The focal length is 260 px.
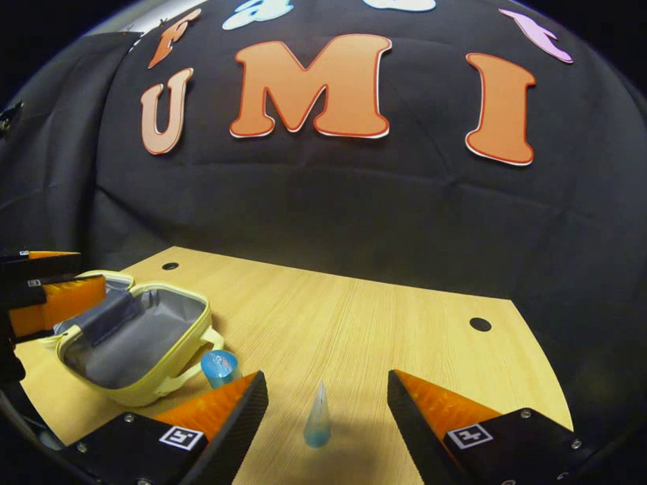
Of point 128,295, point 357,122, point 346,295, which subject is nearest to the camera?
point 128,295

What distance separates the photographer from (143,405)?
21.5 cm

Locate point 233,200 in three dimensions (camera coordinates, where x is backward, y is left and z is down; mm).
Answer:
(-636, 226, -127)

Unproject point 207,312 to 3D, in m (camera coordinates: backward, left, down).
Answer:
(-0.372, 0.185, 0.120)

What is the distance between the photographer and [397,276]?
2.016ft

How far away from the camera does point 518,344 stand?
39.5 centimetres

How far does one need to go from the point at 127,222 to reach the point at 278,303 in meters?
0.62

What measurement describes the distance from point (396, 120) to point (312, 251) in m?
0.40

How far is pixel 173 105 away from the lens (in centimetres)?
54.1

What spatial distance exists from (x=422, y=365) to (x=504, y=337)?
23.0 cm

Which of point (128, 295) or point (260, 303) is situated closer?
point (128, 295)

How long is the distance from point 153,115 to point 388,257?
81.2cm

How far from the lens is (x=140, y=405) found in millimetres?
211

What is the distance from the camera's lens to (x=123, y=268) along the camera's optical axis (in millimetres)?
675

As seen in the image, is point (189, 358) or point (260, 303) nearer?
point (189, 358)

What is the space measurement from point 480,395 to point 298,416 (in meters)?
0.28

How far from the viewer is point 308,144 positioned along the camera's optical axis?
0.52 meters

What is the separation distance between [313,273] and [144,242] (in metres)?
0.57

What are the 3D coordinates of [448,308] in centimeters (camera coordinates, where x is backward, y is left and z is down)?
(-53.0, -28.6, 16.0)

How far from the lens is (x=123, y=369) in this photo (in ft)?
0.88

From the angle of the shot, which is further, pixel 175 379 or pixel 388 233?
pixel 388 233

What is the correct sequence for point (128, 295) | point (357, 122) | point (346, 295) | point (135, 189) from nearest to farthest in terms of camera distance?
point (128, 295) < point (357, 122) < point (346, 295) < point (135, 189)

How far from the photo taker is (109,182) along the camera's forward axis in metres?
0.68
